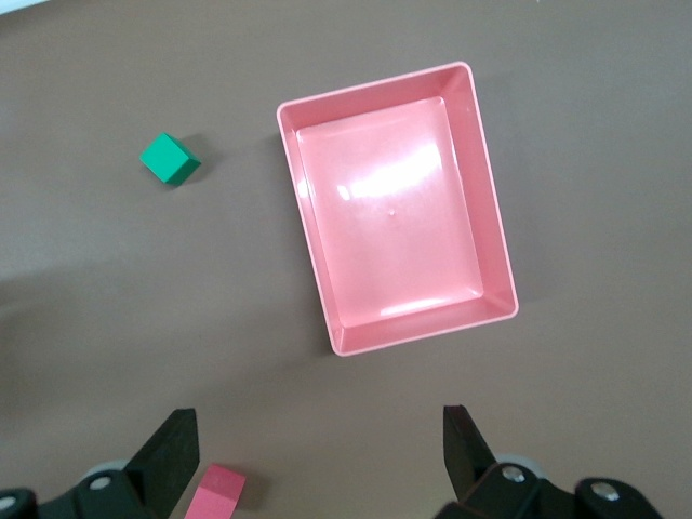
* **the bin located at 492,233 offset above or below gripper aim (wrist camera) (inches):** up by 2.0
* **end effector to the bin located at 492,233 axial (inches):** 15.5
* **left or right the bin located at 492,233:** right
